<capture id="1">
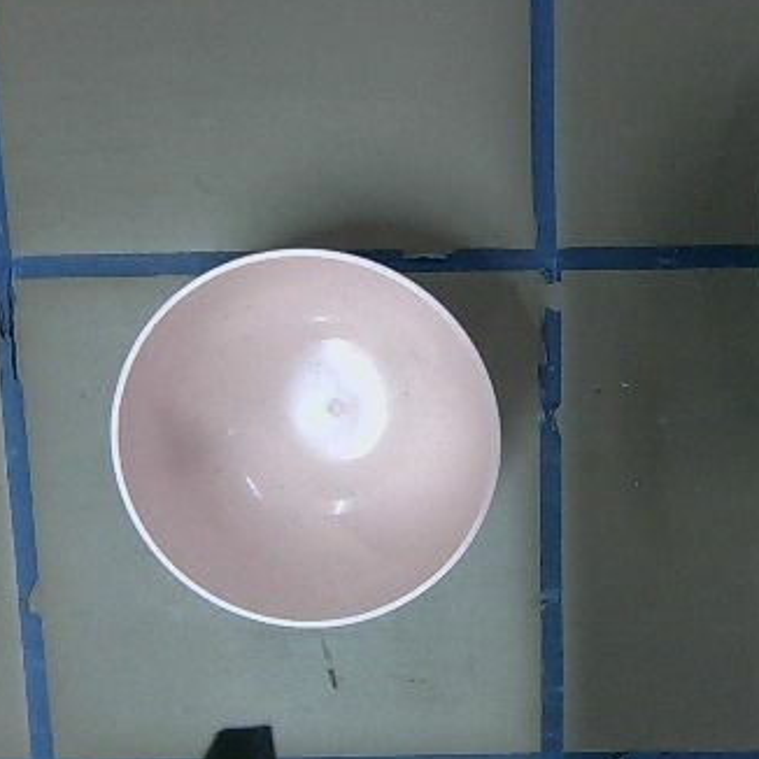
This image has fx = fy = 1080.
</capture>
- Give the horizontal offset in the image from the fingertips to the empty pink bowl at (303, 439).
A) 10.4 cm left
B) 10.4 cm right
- A
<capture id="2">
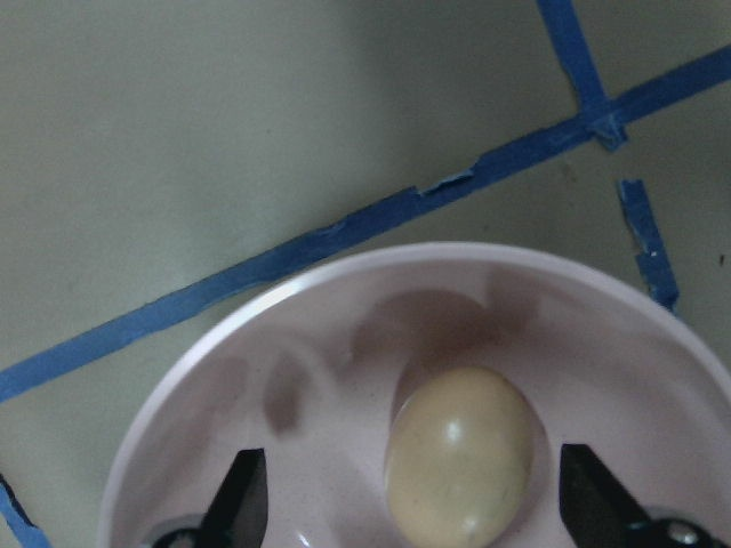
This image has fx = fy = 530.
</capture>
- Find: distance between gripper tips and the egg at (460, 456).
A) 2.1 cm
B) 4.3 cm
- A
